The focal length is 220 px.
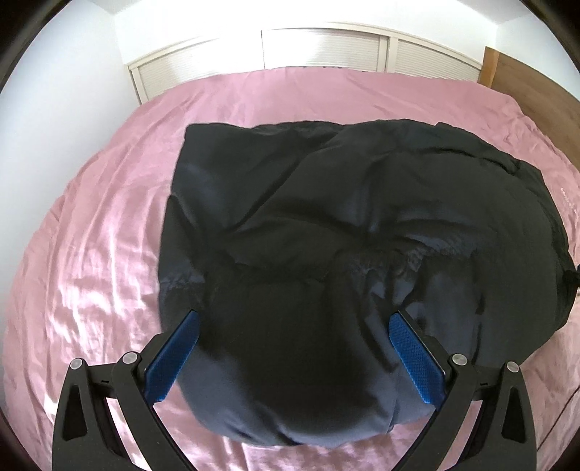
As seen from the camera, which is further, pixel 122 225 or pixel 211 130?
pixel 122 225

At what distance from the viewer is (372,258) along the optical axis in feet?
0.395

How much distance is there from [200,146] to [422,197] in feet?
0.623

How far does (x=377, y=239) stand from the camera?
0.434 ft

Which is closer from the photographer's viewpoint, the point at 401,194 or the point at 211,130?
the point at 401,194

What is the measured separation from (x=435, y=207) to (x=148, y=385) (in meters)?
0.182

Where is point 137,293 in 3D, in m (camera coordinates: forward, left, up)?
(0.216, 0.188, -0.057)

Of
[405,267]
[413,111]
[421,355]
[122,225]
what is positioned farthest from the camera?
[413,111]

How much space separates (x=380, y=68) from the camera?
2.985ft

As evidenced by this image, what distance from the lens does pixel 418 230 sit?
129 mm

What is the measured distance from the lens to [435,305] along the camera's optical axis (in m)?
0.108

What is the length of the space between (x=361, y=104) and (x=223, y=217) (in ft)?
1.978

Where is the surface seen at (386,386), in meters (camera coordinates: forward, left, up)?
(0.092, -0.048, -0.073)

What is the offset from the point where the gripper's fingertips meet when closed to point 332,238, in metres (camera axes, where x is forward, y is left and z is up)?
(0.000, -0.022, 0.039)

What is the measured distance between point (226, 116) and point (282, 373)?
23.23 inches

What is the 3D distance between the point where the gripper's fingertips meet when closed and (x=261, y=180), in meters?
0.092

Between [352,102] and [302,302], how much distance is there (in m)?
0.642

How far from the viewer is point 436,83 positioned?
635 mm

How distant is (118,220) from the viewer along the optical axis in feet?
0.886

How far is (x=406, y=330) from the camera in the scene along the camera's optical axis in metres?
0.088

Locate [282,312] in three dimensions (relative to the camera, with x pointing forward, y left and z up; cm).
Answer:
(11.2, 0.6, -3.4)

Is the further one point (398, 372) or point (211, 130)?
point (211, 130)

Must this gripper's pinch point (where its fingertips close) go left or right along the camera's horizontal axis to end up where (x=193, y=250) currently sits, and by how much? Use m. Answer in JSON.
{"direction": "left", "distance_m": 0.065}

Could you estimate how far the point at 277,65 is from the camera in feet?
3.003

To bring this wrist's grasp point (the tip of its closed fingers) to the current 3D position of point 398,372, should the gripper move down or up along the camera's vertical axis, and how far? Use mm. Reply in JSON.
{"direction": "down", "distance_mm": 32}

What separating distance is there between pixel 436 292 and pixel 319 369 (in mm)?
80

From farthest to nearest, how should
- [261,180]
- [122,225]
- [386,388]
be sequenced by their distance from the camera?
[122,225]
[261,180]
[386,388]
